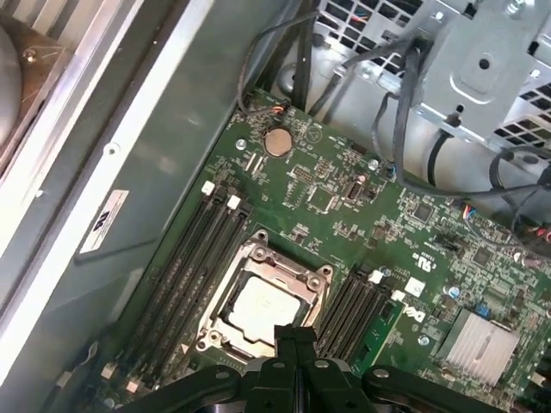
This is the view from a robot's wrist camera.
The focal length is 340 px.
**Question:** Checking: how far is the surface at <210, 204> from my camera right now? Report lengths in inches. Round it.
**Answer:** 10 in

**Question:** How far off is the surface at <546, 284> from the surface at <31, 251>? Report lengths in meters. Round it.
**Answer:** 0.34 m

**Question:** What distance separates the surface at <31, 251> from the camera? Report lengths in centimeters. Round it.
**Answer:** 11 cm

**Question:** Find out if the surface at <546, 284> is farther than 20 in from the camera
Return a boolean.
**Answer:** false

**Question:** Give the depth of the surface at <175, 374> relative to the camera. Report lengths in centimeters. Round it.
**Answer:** 26 cm

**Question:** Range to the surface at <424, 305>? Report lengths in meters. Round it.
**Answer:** 0.27 m

